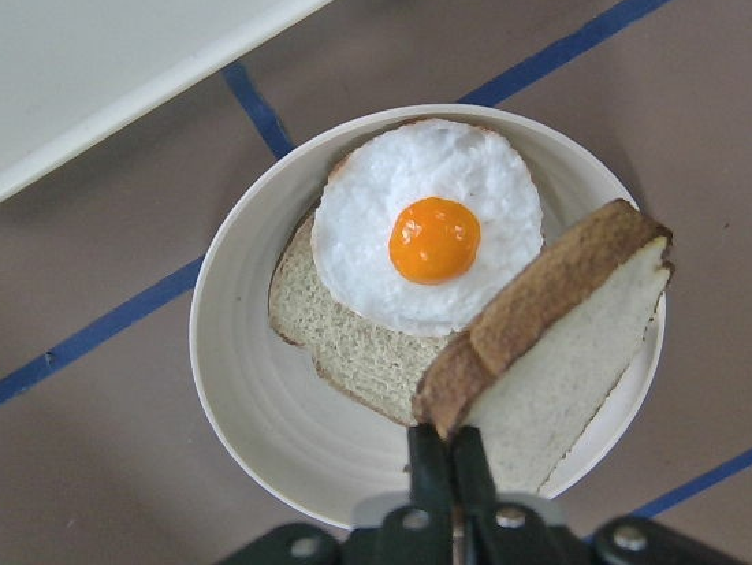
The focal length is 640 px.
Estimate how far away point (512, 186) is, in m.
0.246
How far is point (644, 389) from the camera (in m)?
0.278
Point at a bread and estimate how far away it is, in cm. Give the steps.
Pixel: (532, 370)
Endpoints: (482, 432), (636, 211)
Size in the image = √((636 - 482)² + (432 - 211)²) = 269 px
Physical size ≈ 7.1 cm
Distance from the camera = focal length · physical size / size in the image = 640 · 7.1 / 269 = 16.9 cm
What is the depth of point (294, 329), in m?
0.266
